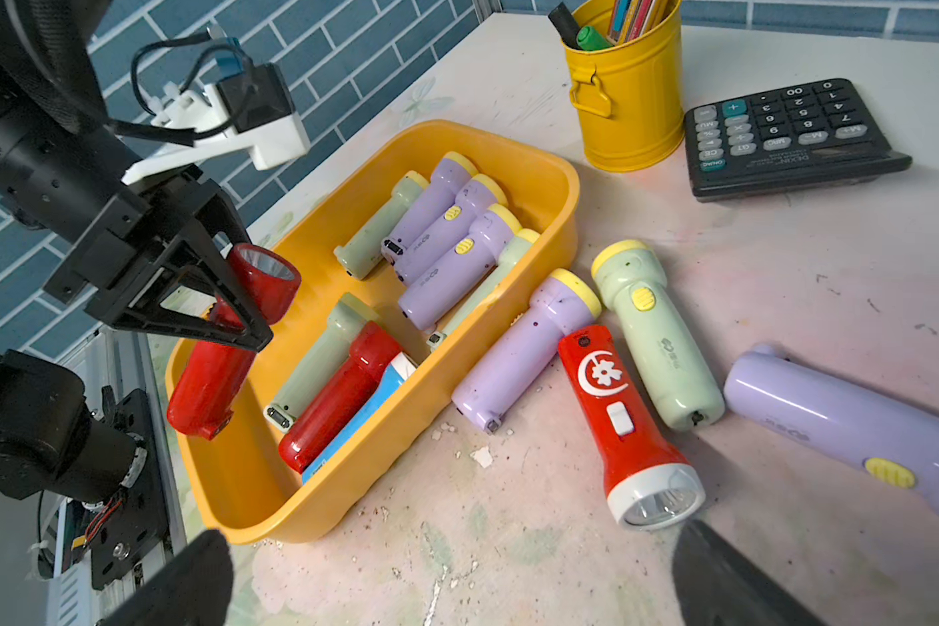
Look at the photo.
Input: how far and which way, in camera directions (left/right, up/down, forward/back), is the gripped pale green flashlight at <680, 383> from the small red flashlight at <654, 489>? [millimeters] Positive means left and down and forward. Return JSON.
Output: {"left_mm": -31, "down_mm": -43, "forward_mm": 34}
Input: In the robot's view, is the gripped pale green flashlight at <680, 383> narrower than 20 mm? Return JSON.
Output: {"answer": false}
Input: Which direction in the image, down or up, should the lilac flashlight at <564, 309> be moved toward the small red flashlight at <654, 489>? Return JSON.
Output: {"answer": "down"}
